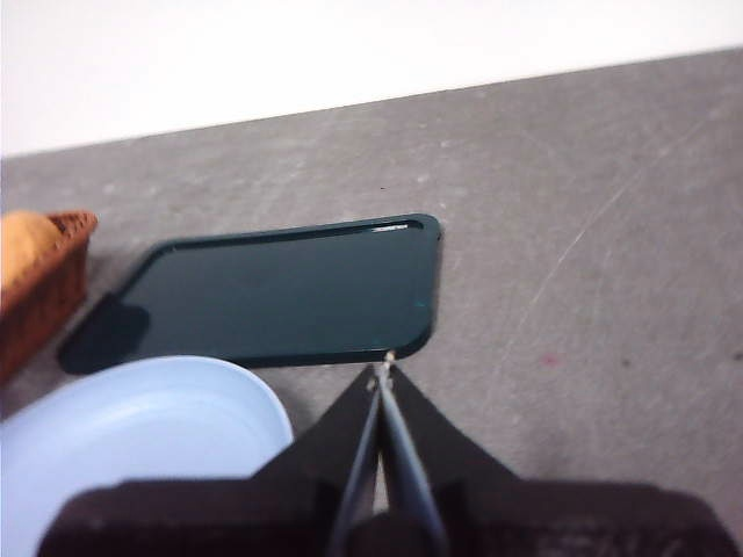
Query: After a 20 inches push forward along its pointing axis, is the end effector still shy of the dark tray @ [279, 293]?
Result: no
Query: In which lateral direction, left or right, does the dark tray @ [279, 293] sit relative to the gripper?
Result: Left, that's it.
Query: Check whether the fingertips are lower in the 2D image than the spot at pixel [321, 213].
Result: Yes.
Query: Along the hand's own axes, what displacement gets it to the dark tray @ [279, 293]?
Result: Go 2.9 inches to the left, 3.0 inches down and 9.6 inches forward.
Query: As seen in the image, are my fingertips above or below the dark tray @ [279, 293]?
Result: The fingertips appear below the dark tray @ [279, 293] in the image.
